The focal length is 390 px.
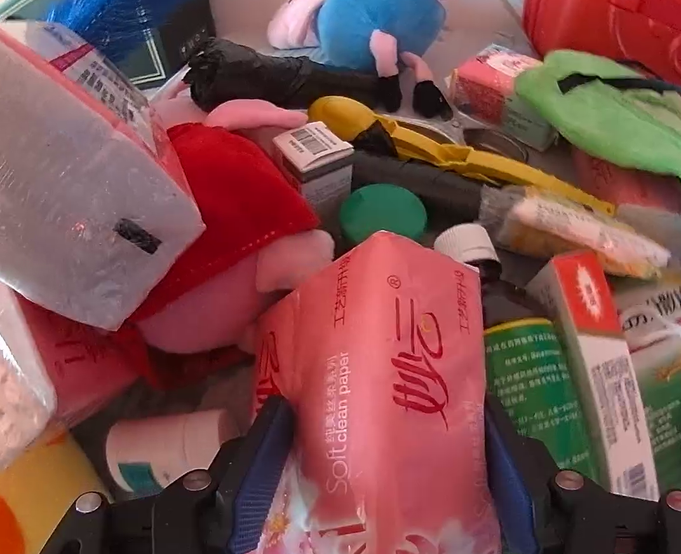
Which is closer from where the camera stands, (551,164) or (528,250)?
(528,250)

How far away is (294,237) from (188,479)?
9.5 cm

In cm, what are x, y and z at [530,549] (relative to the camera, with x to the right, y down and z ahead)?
(3.5, 5.2, 5.5)

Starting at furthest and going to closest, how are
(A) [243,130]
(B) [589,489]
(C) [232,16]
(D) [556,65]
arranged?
(C) [232,16] → (D) [556,65] → (A) [243,130] → (B) [589,489]

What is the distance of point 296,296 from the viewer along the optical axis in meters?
0.131

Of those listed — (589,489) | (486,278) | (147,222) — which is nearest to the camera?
(589,489)

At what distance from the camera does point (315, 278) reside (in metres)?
0.124

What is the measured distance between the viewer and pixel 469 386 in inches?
3.77

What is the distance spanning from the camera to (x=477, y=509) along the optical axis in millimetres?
79

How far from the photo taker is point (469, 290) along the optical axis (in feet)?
0.369

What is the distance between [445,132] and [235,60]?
13.9 cm

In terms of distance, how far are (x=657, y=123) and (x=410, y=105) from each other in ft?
0.609

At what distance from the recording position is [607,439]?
0.106m

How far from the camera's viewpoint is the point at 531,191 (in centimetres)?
14.7

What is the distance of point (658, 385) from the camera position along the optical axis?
12.9 cm

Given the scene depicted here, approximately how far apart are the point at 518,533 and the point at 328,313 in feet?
0.246

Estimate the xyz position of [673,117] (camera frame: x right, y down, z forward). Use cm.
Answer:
(21.5, -11.2, 17.3)

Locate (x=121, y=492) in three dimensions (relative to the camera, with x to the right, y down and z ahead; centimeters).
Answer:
(-11.7, 10.7, 15.7)

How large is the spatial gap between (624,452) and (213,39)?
27.0 cm

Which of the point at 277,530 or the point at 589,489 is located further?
the point at 277,530

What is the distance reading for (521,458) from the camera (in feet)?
0.250

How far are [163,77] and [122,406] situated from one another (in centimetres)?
32.8
